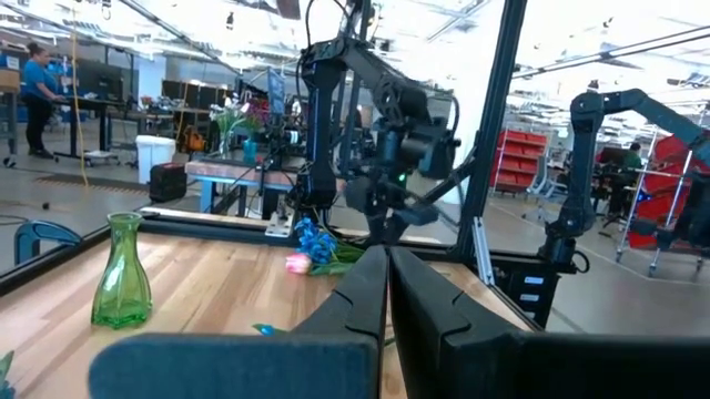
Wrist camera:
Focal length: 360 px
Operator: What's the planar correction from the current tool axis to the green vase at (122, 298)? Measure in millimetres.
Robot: Left by 292 millimetres / down by 198 millimetres.
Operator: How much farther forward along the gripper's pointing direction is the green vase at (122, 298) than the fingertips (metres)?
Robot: Approx. 0.264 metres.
